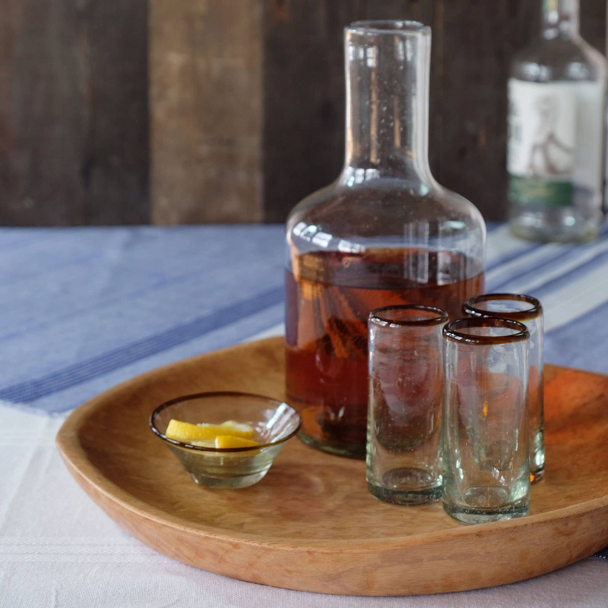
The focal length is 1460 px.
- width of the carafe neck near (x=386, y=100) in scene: 4.5 centimeters
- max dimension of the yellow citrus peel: 4.6 centimeters
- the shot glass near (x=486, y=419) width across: 4.1 centimeters
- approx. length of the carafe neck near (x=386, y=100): 8.6 centimeters
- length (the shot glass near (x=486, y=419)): 10.0 centimeters
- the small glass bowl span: 7.7 centimeters
